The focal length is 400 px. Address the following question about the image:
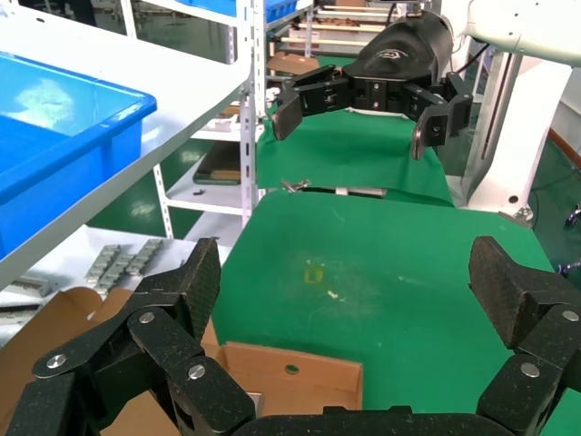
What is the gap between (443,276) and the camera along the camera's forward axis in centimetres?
68.9

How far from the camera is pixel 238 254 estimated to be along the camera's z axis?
73.2cm

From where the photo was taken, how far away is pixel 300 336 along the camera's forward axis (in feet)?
1.904

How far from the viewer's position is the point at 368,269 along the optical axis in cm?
70.2

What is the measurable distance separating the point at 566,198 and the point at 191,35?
4453 mm

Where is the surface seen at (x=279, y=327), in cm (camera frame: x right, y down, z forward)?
(-1.6, 16.4, 59.3)

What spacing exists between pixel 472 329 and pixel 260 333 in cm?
32.7

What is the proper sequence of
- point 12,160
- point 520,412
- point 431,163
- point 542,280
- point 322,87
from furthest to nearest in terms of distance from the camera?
point 431,163 → point 12,160 → point 322,87 → point 542,280 → point 520,412

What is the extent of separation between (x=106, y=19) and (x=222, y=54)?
119.0 cm

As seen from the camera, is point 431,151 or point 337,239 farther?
point 431,151

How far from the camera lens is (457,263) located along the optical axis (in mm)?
717

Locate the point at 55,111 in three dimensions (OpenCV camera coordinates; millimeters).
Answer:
(-252, -115, 442)

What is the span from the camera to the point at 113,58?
665 millimetres

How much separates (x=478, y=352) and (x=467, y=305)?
95mm

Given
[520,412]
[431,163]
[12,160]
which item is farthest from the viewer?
[431,163]

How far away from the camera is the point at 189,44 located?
470.9 cm

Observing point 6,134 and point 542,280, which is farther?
point 6,134

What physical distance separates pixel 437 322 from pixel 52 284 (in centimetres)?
73.0

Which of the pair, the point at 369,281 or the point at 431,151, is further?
the point at 431,151

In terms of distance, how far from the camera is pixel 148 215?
224.7 cm

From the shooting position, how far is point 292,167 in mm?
1410

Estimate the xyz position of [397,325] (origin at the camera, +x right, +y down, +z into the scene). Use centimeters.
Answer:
(16.5, 16.6, 59.6)

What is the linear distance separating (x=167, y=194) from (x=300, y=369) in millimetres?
1422
